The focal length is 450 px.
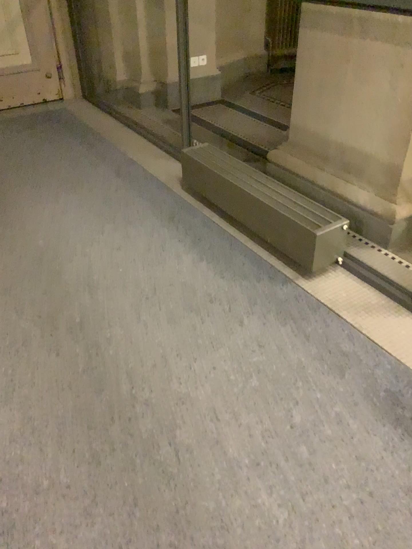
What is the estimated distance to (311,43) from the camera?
2510mm

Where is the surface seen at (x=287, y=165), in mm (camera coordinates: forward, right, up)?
(2896, 525, 659)

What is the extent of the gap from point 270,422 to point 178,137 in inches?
87.9

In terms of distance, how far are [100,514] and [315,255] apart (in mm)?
1363

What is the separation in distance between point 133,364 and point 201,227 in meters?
1.05

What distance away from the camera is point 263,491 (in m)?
1.35

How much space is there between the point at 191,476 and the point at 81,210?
6.04 ft

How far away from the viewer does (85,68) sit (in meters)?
4.57

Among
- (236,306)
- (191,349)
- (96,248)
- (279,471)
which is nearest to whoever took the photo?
(279,471)

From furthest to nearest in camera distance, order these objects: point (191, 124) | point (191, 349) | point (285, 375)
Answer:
point (191, 124) > point (191, 349) > point (285, 375)

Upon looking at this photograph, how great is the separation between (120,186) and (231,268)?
1.17m

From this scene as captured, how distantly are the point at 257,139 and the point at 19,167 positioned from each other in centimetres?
186

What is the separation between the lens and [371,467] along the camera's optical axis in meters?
1.40

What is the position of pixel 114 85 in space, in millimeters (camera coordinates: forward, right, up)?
(4535, -911, 1824)

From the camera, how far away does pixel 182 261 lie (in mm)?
2312

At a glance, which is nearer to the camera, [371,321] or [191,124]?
[371,321]

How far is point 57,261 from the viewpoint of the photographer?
233 cm

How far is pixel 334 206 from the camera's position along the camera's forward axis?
102 inches

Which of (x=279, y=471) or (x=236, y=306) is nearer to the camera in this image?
(x=279, y=471)

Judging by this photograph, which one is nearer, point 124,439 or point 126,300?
point 124,439

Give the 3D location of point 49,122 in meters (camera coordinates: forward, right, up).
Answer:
(4.16, -1.42, 1.34)

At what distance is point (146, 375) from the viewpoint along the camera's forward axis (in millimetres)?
1709

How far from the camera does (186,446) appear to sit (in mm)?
1468
